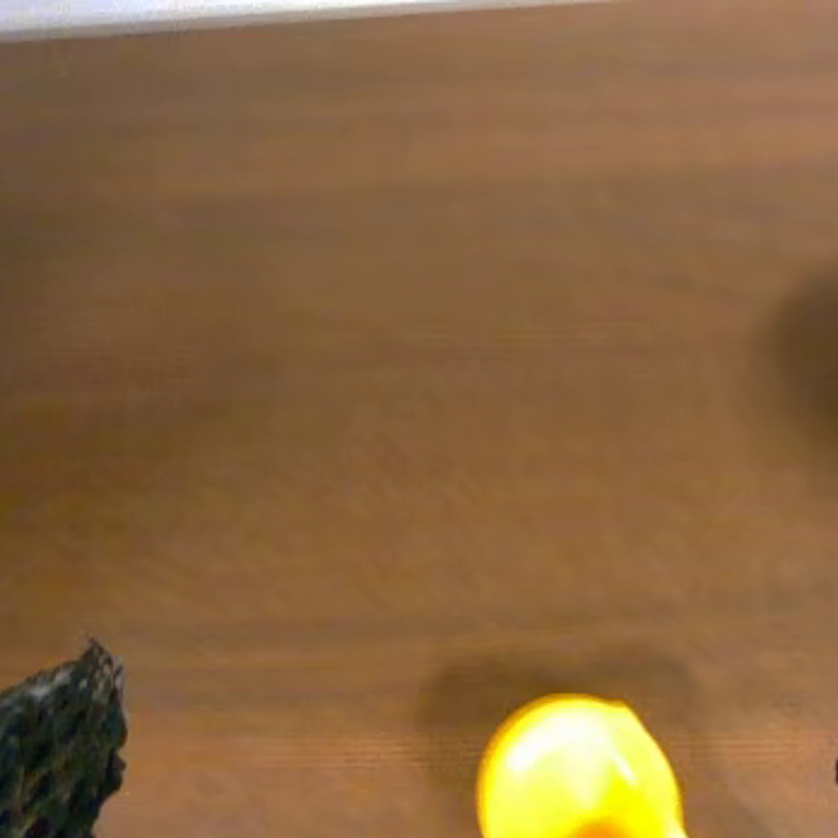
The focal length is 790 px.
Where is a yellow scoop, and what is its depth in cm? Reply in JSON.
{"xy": [579, 786], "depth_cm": 28.0}
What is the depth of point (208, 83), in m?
0.465
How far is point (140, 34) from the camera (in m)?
0.487
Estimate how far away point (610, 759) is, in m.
0.276
